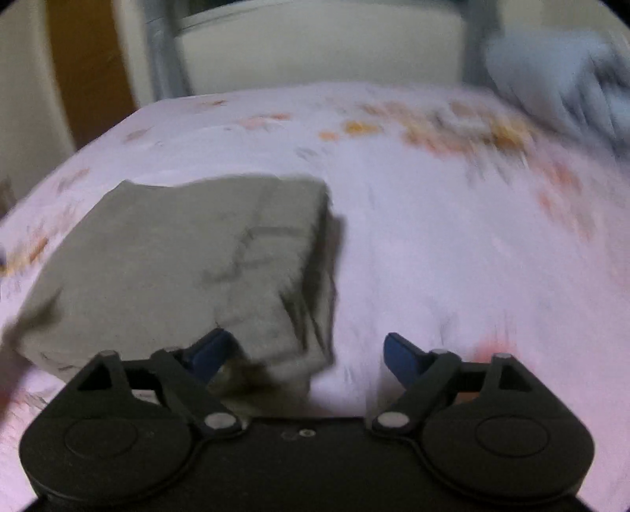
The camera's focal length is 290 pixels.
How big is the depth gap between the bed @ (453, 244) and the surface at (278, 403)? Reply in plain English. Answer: Along the optical axis, the bed @ (453, 244) is offset behind the surface at (278, 403) by 0.100 meters.
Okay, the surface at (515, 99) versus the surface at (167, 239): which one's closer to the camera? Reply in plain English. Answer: From the camera's viewpoint, the closer of the surface at (515, 99) and the surface at (167, 239) is the surface at (167, 239).
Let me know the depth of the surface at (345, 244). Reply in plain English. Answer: The surface at (345, 244) has a depth from the camera of 0.260 meters.
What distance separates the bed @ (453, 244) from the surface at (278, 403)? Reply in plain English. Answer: The 3D distance between the bed @ (453, 244) and the surface at (278, 403) comes to 0.201 meters.
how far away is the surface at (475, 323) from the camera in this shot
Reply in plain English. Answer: The distance from the camera to the surface at (475, 323) is 0.184 meters.
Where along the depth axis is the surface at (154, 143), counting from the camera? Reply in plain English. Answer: Relative to the camera, the surface at (154, 143) sits at a depth of 0.625 meters.
